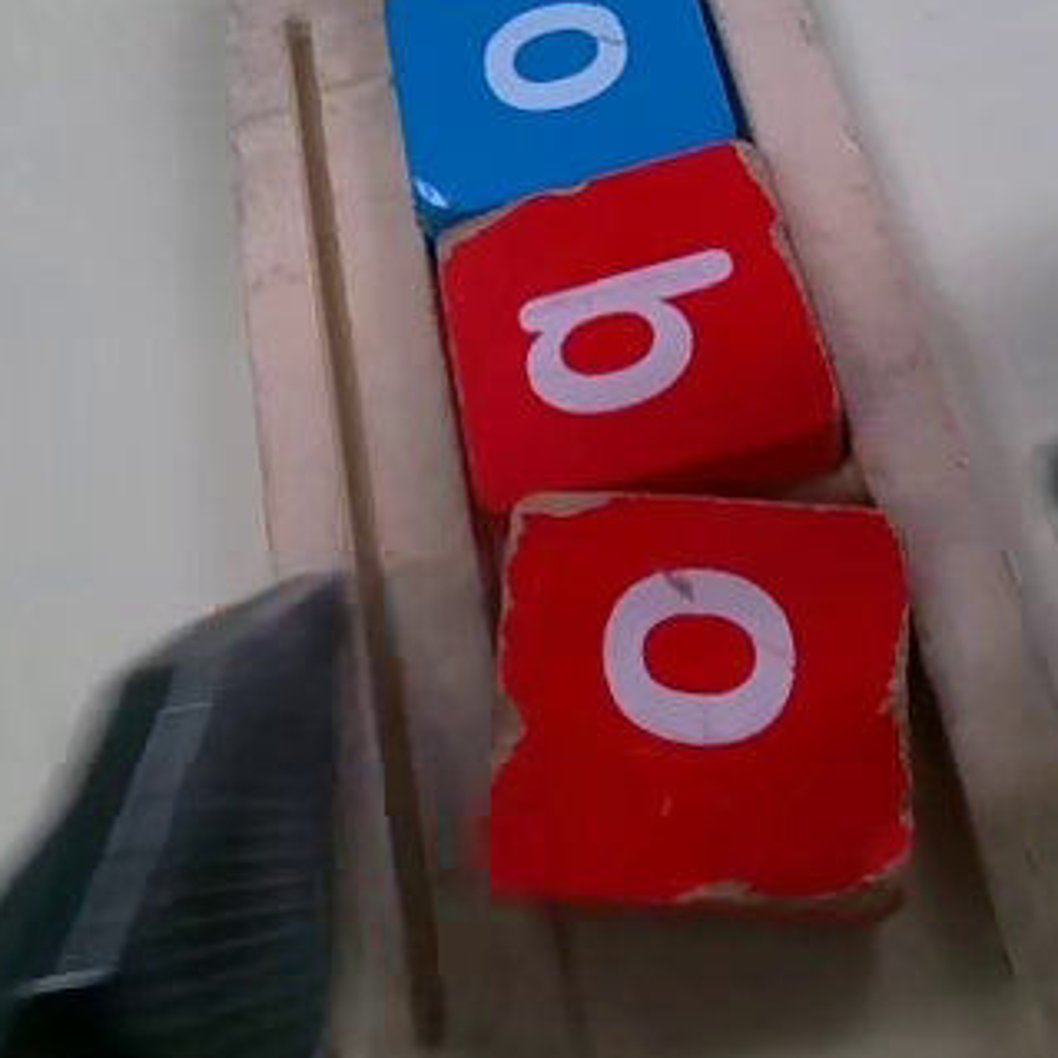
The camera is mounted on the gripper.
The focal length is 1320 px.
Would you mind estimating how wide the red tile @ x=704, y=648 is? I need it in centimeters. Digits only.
2.7
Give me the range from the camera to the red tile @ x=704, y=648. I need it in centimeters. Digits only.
9.2
